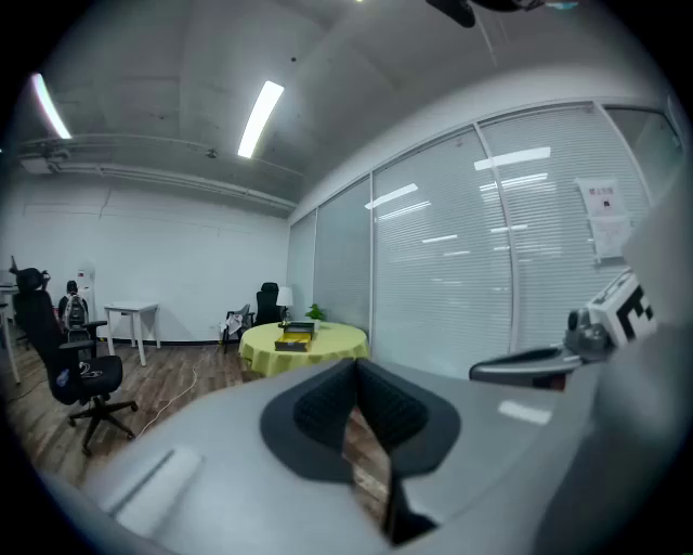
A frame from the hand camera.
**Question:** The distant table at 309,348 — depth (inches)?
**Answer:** 37.1

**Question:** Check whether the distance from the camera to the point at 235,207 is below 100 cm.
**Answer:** No

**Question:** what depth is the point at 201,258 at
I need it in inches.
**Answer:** 91.6

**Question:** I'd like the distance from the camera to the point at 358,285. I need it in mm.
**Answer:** 1662

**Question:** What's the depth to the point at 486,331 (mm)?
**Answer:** 803

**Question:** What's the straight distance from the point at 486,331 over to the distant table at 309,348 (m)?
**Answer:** 1.105

